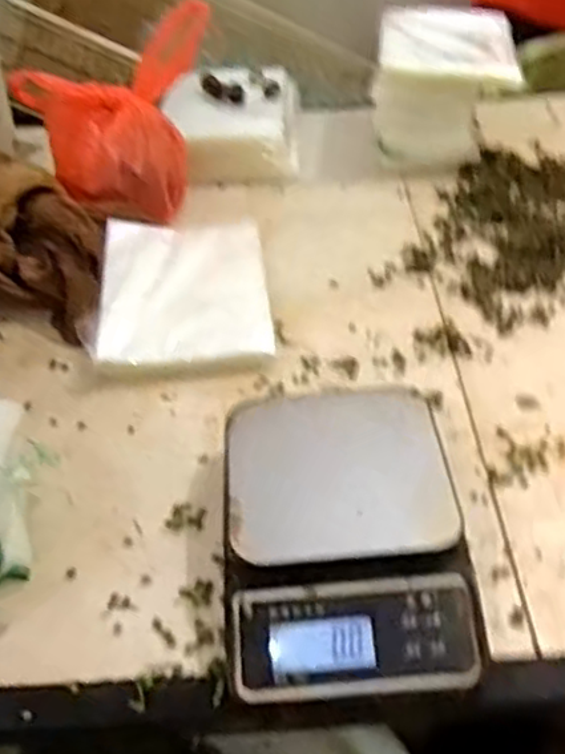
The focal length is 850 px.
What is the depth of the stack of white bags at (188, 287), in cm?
77.7
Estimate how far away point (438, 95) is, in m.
0.91
